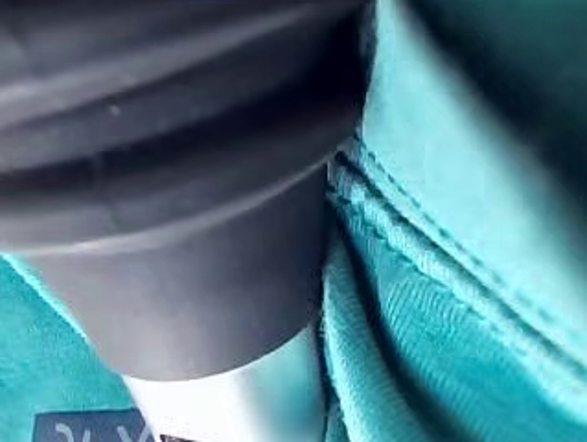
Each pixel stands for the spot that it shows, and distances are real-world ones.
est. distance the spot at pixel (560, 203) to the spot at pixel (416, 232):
17 mm
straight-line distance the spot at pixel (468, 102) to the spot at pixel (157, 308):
43 mm
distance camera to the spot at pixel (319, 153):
62 mm
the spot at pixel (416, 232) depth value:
67 mm
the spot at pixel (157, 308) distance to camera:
67 mm
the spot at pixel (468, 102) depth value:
62 mm
